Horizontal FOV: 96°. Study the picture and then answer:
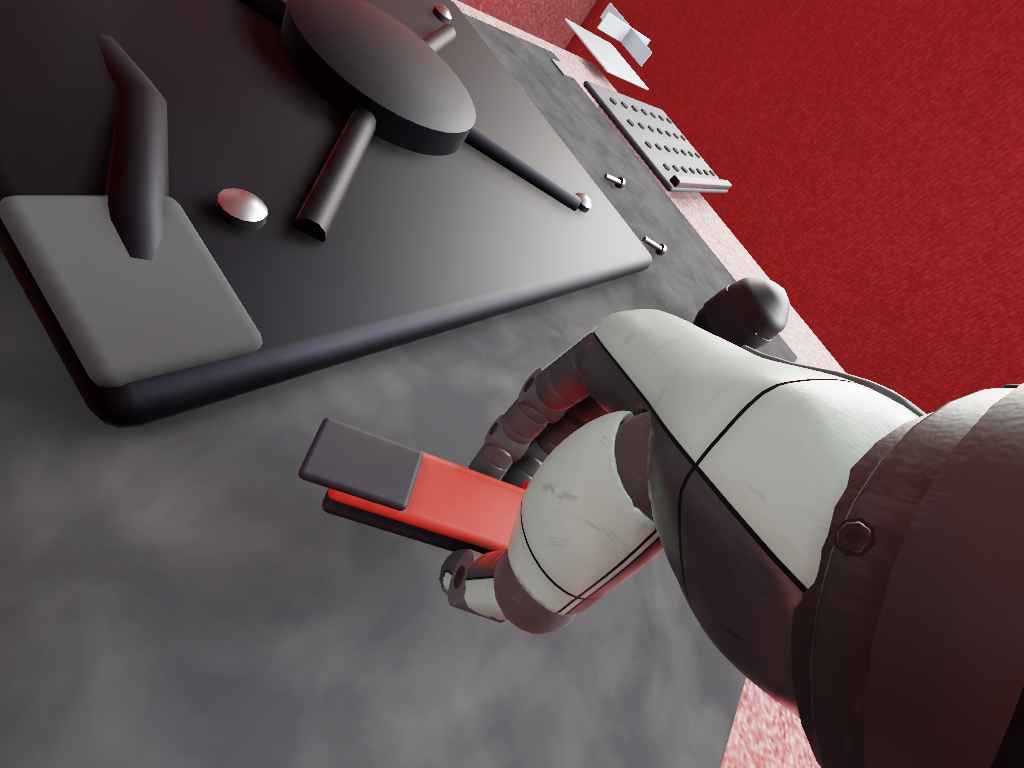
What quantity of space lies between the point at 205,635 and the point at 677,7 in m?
2.440

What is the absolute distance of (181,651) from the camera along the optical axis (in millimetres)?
144

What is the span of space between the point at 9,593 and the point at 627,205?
62.4 cm

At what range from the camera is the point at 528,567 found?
0.333ft

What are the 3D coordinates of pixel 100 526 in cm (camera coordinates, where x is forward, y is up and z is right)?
(14.8, -4.6, -13.1)

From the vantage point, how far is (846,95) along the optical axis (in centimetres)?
162.8

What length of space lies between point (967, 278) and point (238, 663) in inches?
87.82

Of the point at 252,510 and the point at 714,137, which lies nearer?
the point at 252,510

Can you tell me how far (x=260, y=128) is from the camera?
9.83 inches

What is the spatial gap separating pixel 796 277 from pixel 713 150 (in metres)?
0.625

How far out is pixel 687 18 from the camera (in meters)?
1.837

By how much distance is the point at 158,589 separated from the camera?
5.84 inches

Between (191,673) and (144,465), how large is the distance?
71mm

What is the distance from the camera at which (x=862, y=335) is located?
1807 millimetres

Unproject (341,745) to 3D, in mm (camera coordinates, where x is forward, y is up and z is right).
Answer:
(155, -121, -57)

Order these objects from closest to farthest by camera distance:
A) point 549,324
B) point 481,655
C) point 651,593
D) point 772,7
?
point 481,655, point 651,593, point 549,324, point 772,7

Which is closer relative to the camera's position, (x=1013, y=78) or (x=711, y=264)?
(x=711, y=264)

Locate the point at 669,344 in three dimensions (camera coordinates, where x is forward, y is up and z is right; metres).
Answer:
(0.099, 0.008, 0.034)

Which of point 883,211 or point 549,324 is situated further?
point 883,211

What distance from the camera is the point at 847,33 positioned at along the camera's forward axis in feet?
5.182

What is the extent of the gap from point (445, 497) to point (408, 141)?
26.2 cm

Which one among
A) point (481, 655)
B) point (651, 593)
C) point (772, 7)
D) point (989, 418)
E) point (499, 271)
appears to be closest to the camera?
point (989, 418)

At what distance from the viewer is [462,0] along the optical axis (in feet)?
5.340
